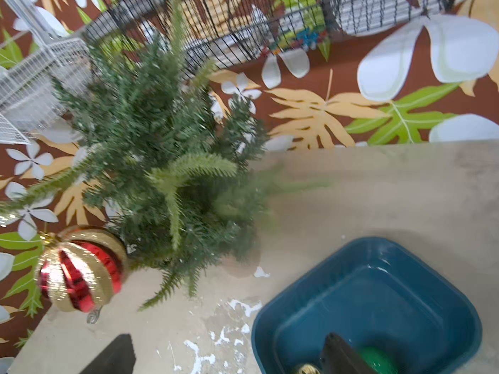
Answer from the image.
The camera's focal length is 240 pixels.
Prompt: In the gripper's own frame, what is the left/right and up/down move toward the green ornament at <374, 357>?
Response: right 17.5 centimeters; down 18.2 centimeters

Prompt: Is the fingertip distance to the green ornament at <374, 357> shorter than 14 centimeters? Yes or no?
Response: no

